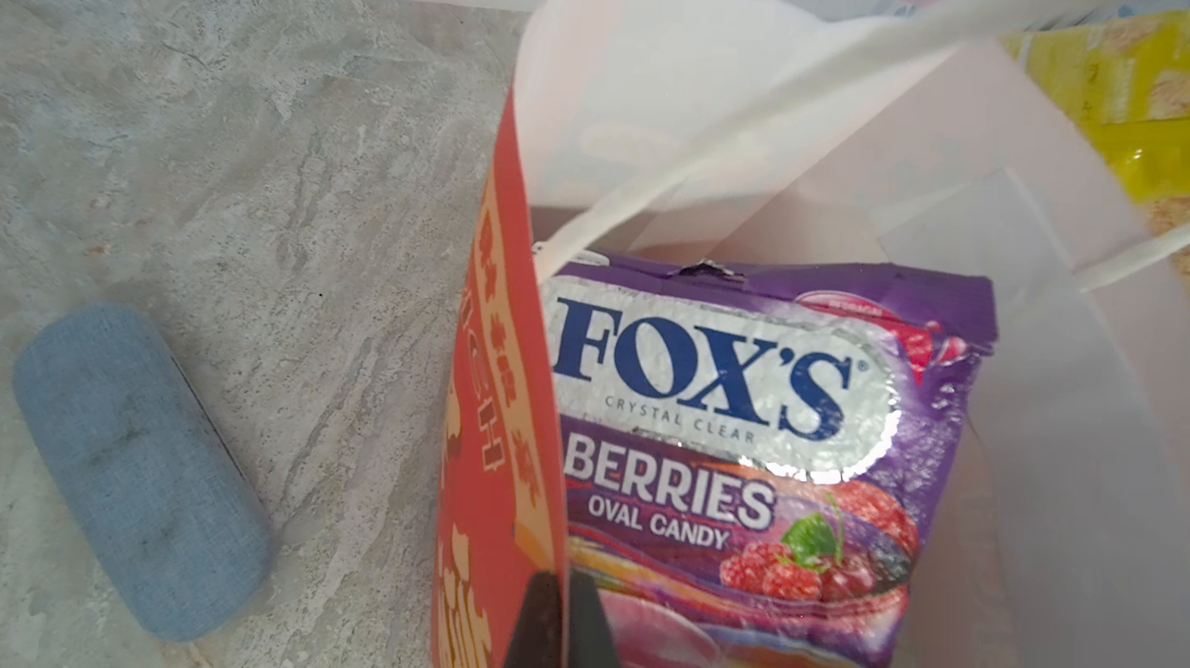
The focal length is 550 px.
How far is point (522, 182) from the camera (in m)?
0.086
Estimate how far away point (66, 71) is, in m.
0.341
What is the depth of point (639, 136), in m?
0.143
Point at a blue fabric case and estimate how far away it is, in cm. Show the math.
Pixel: (150, 480)
Opposite edges: (54, 322), (230, 616)
Apparent span = √((230 - 54)² + (616 - 322)²) = 343 px
Real span ≈ 15.7 cm
Depth = focal length × real span / apparent span = 550 × 15.7 / 343 = 25.2 cm
